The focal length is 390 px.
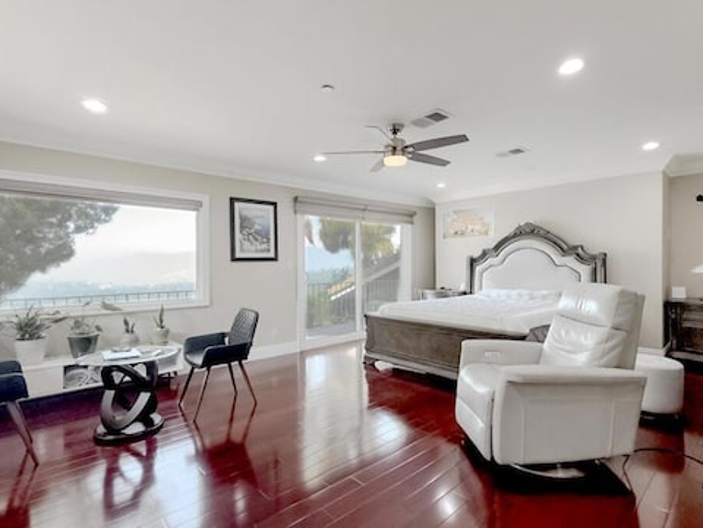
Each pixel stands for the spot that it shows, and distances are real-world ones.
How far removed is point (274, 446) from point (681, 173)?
5.68 meters

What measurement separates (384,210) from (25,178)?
4.63 meters

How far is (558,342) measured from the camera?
8.89 ft

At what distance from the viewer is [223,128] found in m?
3.70

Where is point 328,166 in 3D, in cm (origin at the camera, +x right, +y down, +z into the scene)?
(-28, -125, 507)

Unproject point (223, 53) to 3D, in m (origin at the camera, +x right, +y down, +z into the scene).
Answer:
(-0.76, -1.26, 2.39)

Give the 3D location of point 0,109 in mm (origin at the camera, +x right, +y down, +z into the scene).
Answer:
(-2811, -1242, 3300)

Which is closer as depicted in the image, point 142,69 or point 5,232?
point 142,69

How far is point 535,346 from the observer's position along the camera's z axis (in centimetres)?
290

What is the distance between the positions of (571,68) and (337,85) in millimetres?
1543

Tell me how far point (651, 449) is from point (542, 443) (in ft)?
3.36

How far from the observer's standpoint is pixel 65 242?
4166 millimetres

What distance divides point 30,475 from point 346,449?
190cm

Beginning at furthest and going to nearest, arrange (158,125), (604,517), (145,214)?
(145,214) > (158,125) > (604,517)

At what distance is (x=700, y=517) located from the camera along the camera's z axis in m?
1.83

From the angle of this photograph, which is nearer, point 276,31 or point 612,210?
point 276,31

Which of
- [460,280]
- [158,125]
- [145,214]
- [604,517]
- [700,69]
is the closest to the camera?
[604,517]

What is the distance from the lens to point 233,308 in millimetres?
5164

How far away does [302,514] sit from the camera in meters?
1.99

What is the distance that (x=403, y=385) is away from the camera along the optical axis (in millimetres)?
4038

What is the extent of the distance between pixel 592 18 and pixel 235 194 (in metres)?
4.24

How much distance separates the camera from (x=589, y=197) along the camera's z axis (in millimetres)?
5315

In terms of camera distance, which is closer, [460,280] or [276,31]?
[276,31]
